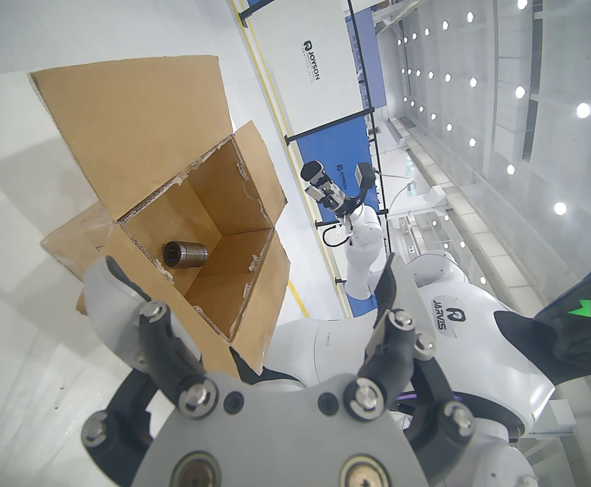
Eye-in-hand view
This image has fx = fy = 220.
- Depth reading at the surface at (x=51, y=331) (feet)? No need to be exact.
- The camera is 1 ft from the surface at (x=51, y=331).
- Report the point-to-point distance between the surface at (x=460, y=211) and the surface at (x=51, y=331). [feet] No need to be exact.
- Close to 24 ft.
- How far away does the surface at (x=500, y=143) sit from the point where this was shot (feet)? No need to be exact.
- Depth: 14 ft.
